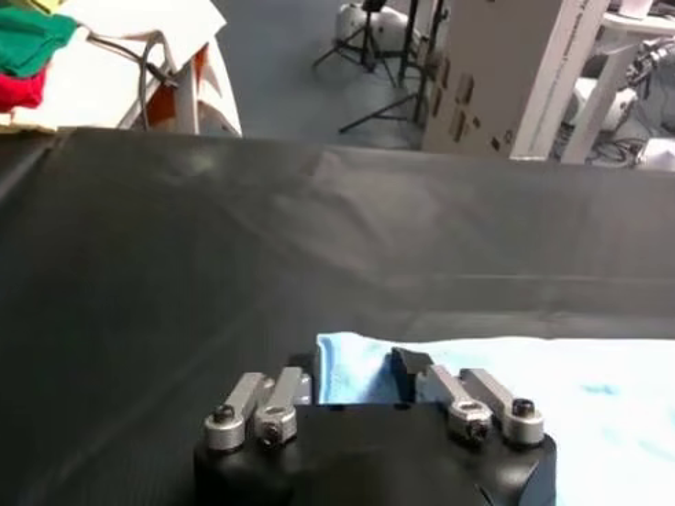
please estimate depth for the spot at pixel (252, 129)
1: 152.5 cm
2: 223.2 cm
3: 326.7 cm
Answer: 2
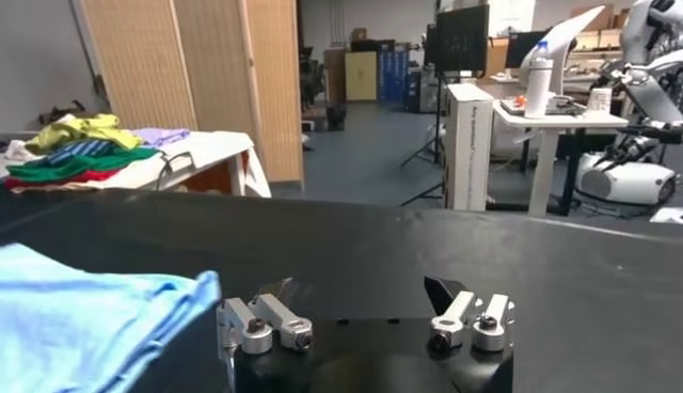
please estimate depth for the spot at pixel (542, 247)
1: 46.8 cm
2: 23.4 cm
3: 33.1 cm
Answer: 1
